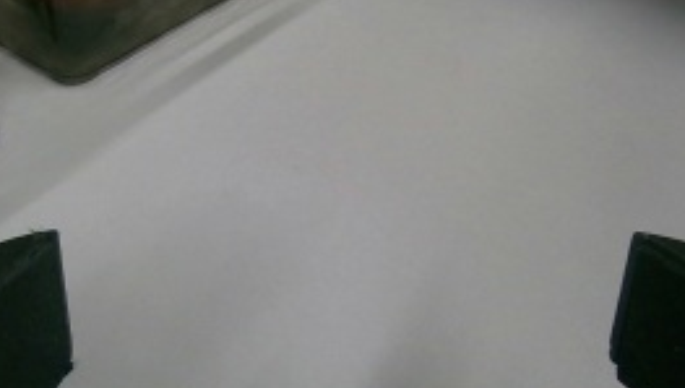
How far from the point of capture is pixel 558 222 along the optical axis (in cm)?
21.6

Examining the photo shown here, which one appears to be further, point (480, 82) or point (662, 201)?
point (480, 82)

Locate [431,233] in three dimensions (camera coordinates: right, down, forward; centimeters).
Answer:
(3.0, 1.4, 19.8)

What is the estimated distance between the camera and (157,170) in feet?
0.63

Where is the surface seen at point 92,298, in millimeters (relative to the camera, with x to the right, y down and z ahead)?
(-70, 29, 152)

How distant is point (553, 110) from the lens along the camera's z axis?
26.8 centimetres

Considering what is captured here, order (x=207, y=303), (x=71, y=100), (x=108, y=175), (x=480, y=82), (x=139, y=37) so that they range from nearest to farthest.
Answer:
(x=207, y=303)
(x=108, y=175)
(x=71, y=100)
(x=139, y=37)
(x=480, y=82)

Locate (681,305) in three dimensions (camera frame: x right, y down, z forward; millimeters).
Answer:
(45, 15, 79)

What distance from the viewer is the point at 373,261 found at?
0.603 ft

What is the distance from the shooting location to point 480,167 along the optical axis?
0.750 ft

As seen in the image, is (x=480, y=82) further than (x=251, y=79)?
Yes

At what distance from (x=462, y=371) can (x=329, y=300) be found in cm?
4.3

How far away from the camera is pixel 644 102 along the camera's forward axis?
289mm

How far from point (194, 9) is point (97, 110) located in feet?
0.25

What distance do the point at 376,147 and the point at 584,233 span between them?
82 millimetres

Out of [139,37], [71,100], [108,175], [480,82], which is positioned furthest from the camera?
[480,82]

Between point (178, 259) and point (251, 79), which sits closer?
point (178, 259)

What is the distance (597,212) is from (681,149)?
72 millimetres

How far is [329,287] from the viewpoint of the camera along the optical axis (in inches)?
6.81

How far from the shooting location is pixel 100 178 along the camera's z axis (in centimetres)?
18.3

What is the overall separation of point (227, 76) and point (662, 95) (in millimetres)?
216

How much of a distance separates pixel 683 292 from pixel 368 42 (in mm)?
219

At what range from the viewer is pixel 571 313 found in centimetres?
18.6
